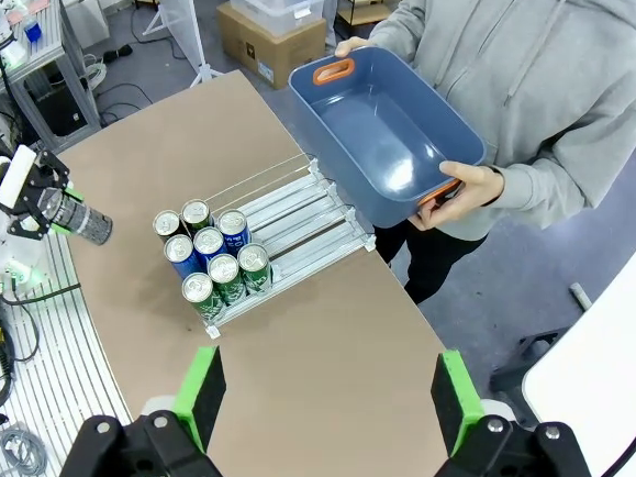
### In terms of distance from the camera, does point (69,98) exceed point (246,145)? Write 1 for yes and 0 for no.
1

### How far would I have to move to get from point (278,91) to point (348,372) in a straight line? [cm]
Around 191.5 centimetres

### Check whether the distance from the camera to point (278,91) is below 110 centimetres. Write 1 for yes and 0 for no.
0

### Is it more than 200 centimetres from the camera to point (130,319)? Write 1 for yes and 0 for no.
0

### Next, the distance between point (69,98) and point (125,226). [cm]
Around 162.1 centimetres

